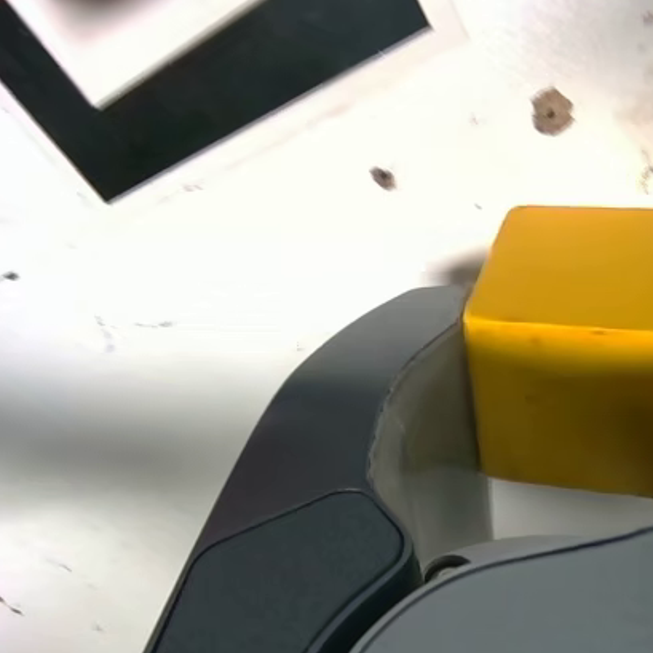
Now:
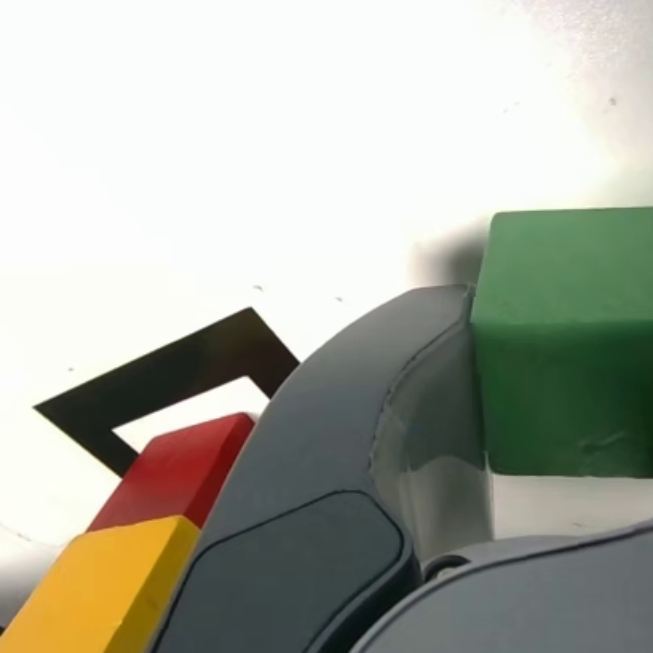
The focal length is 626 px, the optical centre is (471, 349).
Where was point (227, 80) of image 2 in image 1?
out of view
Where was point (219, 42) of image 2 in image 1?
out of view
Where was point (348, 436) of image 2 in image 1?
moved
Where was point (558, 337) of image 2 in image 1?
moved
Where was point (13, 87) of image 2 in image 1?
out of view
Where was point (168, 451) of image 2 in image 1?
out of view
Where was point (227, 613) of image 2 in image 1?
on the gripper
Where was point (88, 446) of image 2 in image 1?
out of view
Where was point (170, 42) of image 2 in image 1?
out of view
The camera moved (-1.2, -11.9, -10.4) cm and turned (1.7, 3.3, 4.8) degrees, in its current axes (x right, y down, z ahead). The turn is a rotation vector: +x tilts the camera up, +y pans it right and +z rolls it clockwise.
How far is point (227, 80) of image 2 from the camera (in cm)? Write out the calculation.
Same point in image 1: out of view, so can't triangulate
Depth ≈ 12.6 cm
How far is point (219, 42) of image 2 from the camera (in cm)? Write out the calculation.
Same point in image 1: out of view, so can't triangulate
Depth ≈ 12.1 cm
